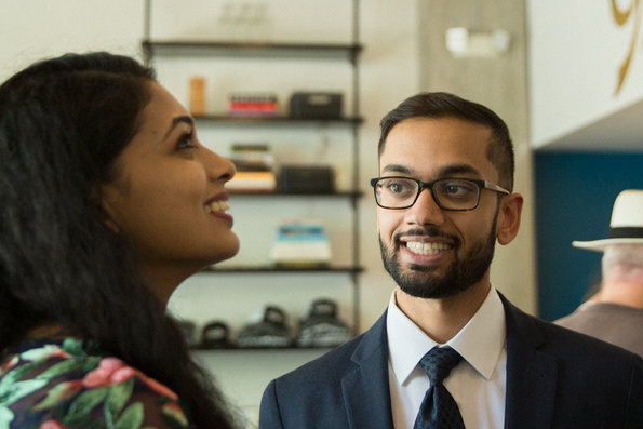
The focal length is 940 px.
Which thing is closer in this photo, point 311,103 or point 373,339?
point 373,339

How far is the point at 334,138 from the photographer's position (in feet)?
17.9

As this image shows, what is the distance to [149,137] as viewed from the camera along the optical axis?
1021 millimetres

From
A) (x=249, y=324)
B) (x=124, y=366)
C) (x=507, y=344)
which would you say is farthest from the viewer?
(x=249, y=324)

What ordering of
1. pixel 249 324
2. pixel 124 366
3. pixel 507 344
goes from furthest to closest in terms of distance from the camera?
pixel 249 324
pixel 507 344
pixel 124 366

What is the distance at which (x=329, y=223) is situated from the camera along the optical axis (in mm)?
5424

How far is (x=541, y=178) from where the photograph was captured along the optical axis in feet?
18.2

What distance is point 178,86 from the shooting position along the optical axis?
5.37 m

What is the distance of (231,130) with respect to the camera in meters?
5.40

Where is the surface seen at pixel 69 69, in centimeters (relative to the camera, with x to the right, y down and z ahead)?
(-27, -16, 103)

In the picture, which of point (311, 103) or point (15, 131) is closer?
point (15, 131)

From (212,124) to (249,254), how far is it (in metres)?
0.76

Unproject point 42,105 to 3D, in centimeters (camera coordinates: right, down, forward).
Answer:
(-28, -11, 98)

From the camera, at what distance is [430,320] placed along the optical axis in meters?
1.50

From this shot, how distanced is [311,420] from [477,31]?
4.27 metres

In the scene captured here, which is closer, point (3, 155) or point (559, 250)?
point (3, 155)

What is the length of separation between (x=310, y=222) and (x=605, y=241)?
2863 millimetres

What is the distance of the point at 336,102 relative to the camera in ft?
17.1

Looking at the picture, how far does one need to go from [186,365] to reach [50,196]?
0.22 m

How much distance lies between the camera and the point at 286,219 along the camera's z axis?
17.5 ft

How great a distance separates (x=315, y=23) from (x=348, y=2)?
24cm

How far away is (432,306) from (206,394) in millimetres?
608

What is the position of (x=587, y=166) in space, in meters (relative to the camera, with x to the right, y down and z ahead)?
(1.60, -0.29, 5.57)
